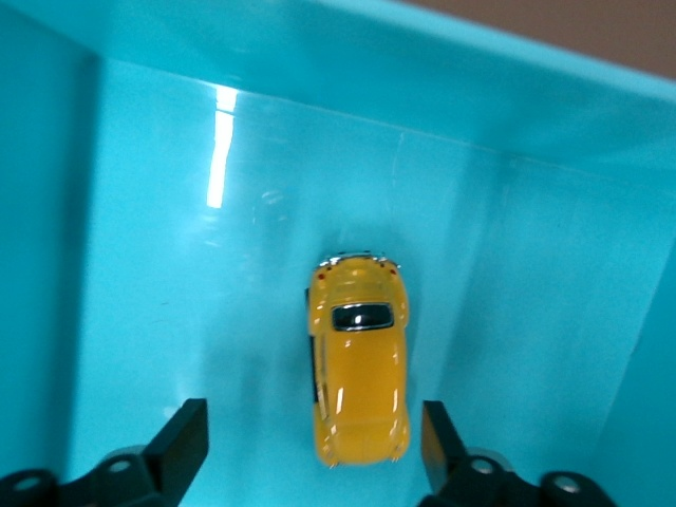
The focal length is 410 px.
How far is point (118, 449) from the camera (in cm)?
20.1
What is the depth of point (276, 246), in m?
0.190
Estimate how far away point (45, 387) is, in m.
0.188
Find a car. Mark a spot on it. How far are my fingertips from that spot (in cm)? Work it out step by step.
Where the fingertips would meet: pixel (315, 412), depth ≈ 16.4 cm
Car: pixel (358, 374), depth ≈ 16.3 cm
Ahead = object depth - fingertip depth = 16.3 - 16.4 = -0.1 cm
Right of the fingertips ≈ 1.7 cm
Down from the fingertips ≈ -1.6 cm
Distance = sqrt(ahead^2 + right^2 + down^2) = sqrt((-0.1)^2 + 1.7^2 + (-1.6)^2) = 2.3 cm
